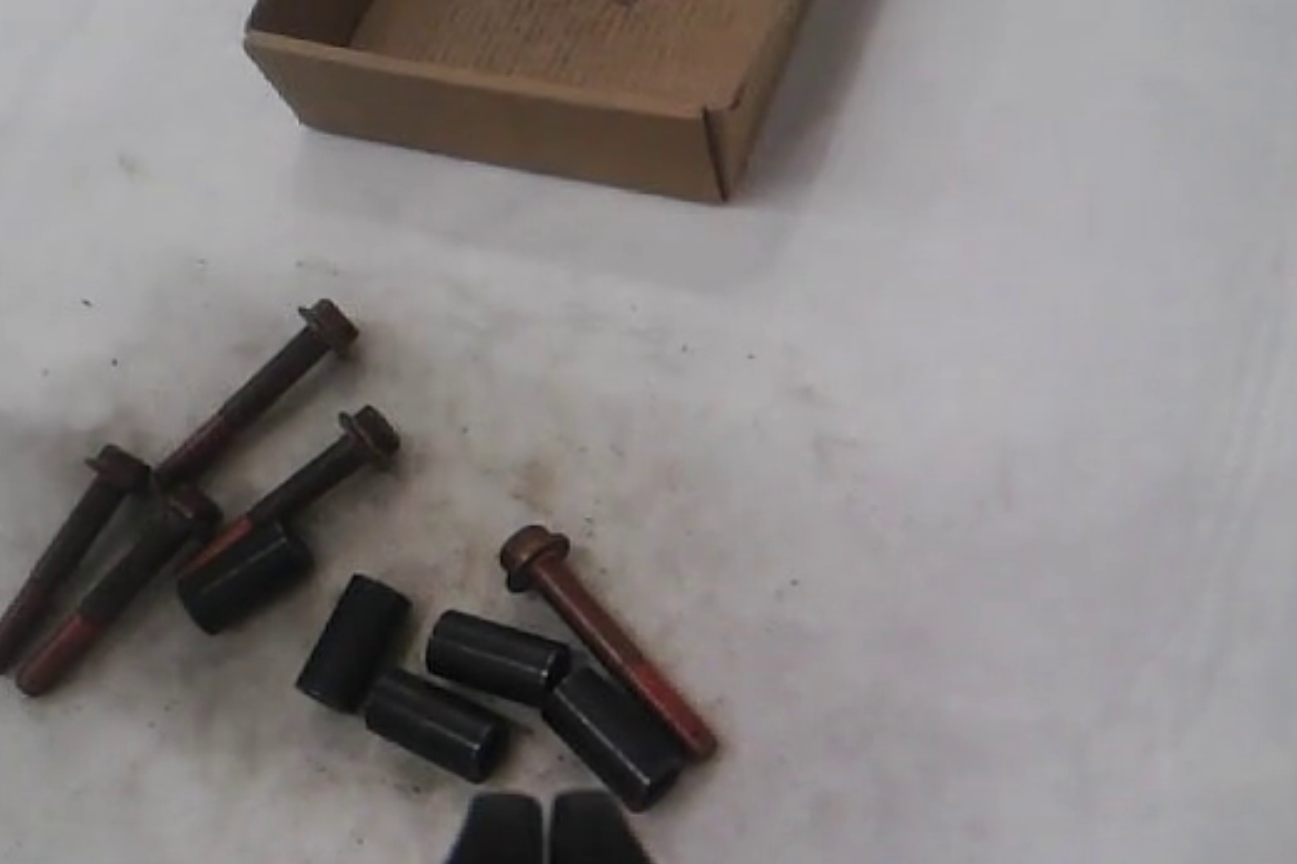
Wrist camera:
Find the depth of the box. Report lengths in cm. 35
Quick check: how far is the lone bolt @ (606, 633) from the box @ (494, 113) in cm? 16
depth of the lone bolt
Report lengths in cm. 31
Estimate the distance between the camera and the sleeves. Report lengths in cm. 31
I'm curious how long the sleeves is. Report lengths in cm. 4
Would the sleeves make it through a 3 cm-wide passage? yes
